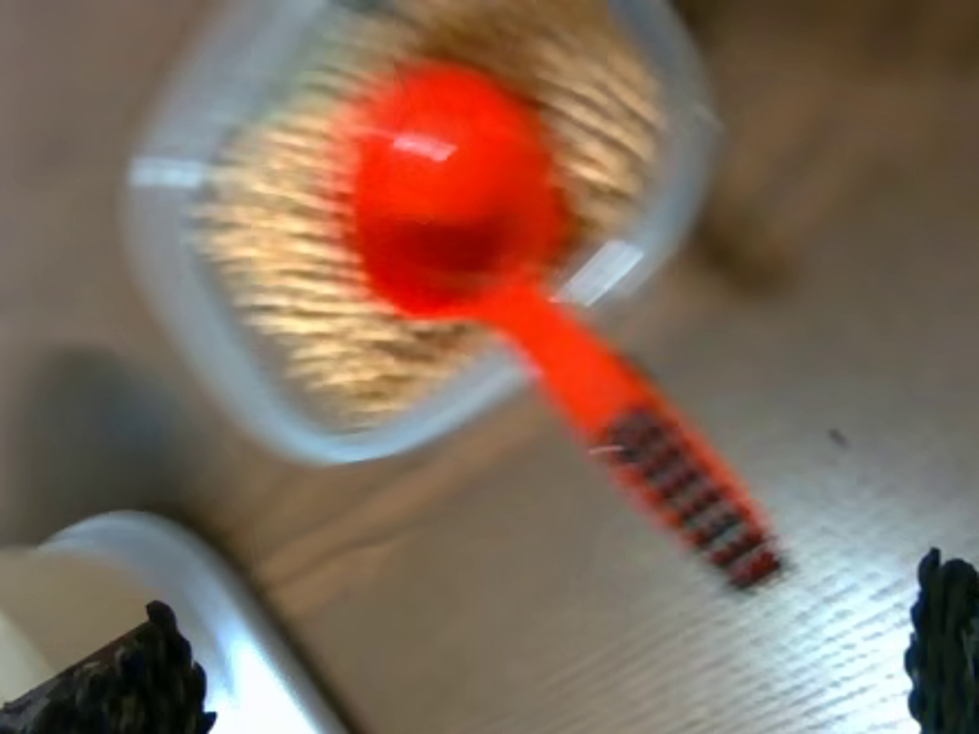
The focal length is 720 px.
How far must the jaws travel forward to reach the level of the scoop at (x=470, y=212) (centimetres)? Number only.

13.0

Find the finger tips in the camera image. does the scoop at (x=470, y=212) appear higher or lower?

higher

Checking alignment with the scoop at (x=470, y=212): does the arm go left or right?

left

